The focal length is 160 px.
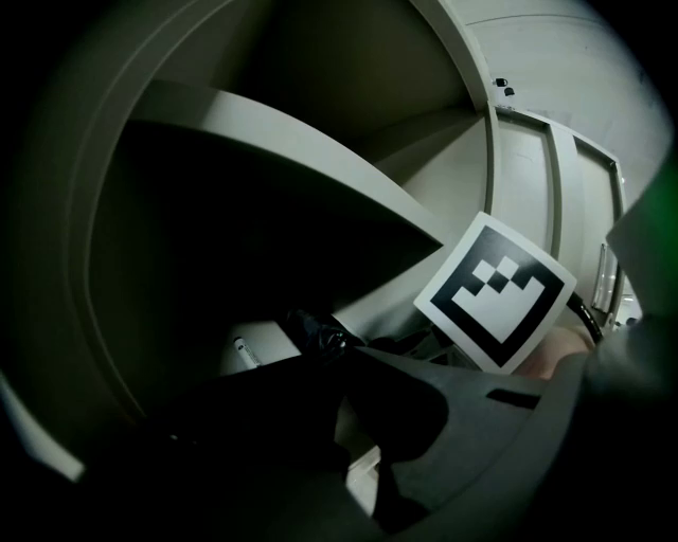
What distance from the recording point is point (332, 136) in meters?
0.36

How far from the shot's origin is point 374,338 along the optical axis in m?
0.28

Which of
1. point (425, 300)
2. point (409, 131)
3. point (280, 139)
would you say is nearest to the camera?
point (280, 139)

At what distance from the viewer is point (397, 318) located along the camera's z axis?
245 millimetres

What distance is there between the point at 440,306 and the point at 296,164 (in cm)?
9.8

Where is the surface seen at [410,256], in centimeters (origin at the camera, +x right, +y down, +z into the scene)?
(11.0, -2.1, 23.7)

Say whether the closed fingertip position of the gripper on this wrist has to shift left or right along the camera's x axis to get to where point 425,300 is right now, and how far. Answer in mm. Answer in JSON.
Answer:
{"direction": "right", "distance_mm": 38}

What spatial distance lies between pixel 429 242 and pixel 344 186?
7.14 inches

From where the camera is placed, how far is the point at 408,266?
239mm

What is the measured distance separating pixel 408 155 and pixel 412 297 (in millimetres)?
257

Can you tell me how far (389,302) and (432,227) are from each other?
0.15 meters

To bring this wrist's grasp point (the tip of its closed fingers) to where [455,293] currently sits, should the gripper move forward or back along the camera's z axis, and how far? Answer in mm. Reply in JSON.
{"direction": "back", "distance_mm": 41}

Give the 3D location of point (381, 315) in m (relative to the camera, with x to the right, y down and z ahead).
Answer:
(0.074, 0.081, 0.271)

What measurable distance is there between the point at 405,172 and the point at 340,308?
310 mm

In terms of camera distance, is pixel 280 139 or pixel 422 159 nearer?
pixel 280 139

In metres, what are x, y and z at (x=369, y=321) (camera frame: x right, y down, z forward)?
(0.055, 0.097, 0.292)

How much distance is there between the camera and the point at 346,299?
0.34 m

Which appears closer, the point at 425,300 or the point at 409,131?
the point at 425,300

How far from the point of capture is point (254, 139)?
1.92 inches

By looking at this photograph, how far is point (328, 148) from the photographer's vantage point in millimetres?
68

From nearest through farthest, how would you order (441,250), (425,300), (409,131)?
(425,300) < (441,250) < (409,131)

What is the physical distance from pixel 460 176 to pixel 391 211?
17.7 centimetres

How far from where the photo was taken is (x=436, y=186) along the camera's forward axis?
8.13 inches

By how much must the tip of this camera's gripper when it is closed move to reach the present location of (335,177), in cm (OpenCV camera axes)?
(-1.0, -10.1, -3.4)

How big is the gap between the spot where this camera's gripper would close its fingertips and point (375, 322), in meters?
0.18

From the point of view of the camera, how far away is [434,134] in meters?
0.20
